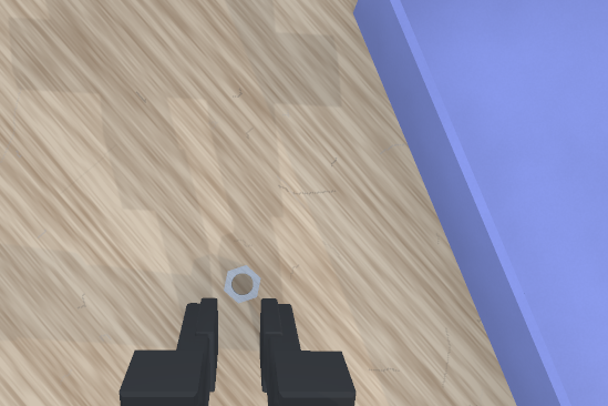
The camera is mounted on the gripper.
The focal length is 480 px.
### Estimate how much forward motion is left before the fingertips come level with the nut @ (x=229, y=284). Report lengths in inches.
0.2 inches

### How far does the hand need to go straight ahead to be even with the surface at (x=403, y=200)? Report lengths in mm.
24 millimetres

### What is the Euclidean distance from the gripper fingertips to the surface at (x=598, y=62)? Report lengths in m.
0.176 metres

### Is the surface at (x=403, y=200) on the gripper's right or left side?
right

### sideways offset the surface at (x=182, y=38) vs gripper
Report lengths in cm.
left 2.2 centimetres

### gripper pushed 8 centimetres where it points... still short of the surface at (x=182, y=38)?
no

